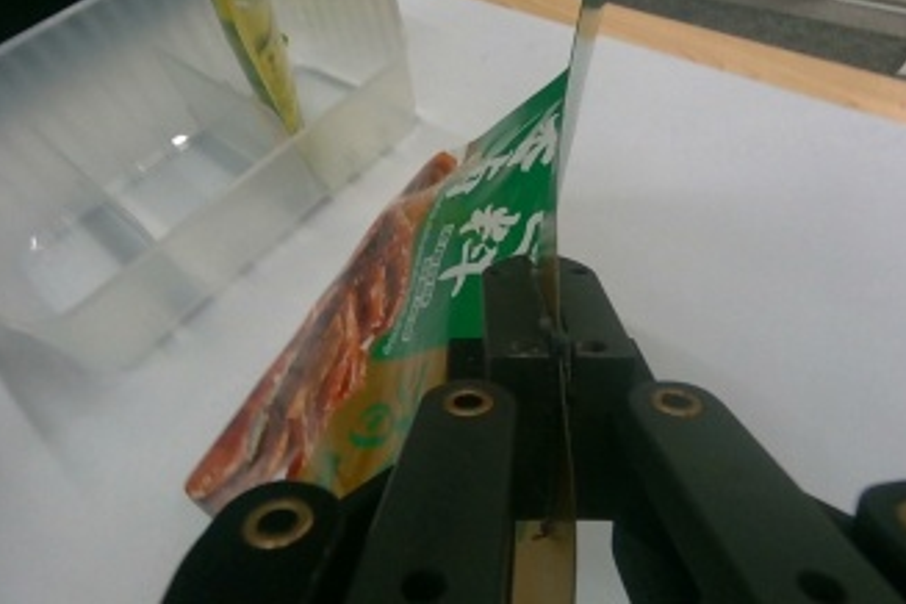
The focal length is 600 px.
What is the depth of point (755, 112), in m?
0.310
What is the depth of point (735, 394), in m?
0.220
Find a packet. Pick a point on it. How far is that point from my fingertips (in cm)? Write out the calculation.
Where the fingertips would meet: at (528, 305), depth ≈ 11.2 cm
Packet: at (259, 42), depth ≈ 25.7 cm
Ahead = object depth - fingertip depth = 25.7 - 11.2 = 14.5 cm
Right of the fingertips ≈ -10.4 cm
Down from the fingertips ≈ -10.4 cm
Straight-line distance = √(ahead² + right² + down²) = √(14.5² + (-10.4)² + (-10.4)²) = 20.7 cm
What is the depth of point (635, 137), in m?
0.314
